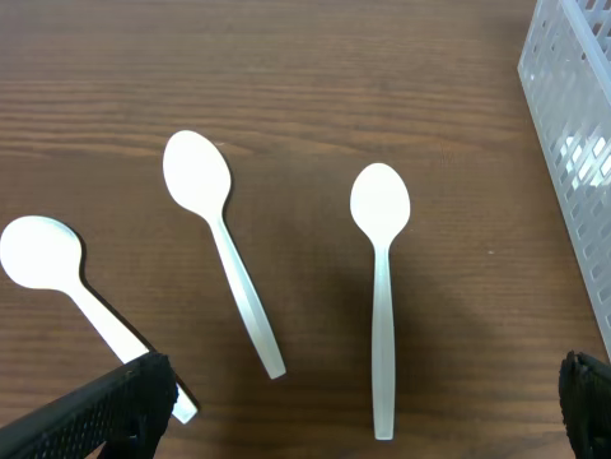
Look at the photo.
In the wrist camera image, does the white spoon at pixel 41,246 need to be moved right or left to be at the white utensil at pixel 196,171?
right

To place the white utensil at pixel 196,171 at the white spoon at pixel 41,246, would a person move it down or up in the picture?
down

